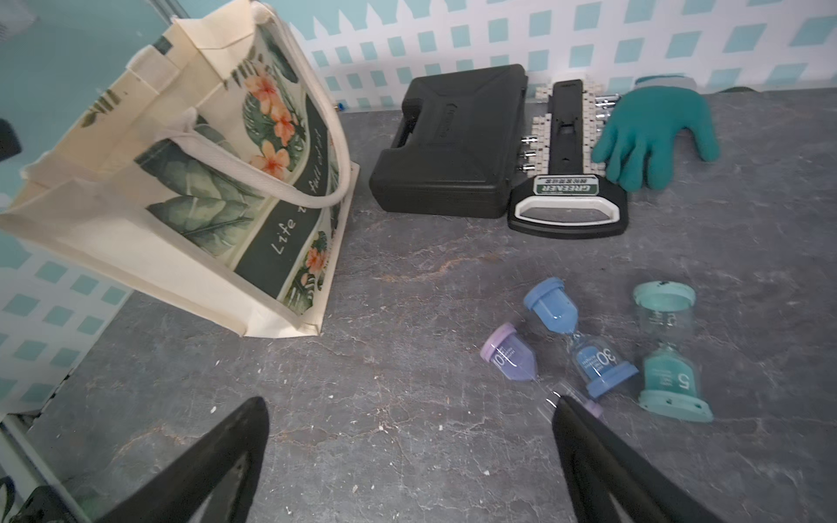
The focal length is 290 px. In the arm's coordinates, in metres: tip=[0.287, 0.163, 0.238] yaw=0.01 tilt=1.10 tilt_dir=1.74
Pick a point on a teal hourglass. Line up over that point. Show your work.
Teal hourglass: pixel (667, 353)
Going straight down, the gripper lands at: (485, 456)
Gap right in the picture ≈ 0.160 m
Gap up in the picture ≈ 0.063 m
Picture right, in the arm's axes = (cos(yaw), sin(yaw)) = (cos(0.01), sin(0.01)) = (1.000, 0.010)
Picture up, in the arm's axes = (-sin(yaw), cos(yaw)) = (-0.010, 1.000)
Move = gap right × picture right + gap up × picture up = 0.160 × (1.000, 0.010) + 0.063 × (-0.010, 1.000) = (0.159, 0.065) m
Target = tip + move = (0.287, 0.163) + (0.159, 0.065) = (0.446, 0.228) m
Distance to move = √(0.159² + 0.065²) = 0.172 m
Lined up before the move (within 0.02 m)? 0.172 ≥ 0.02, so no
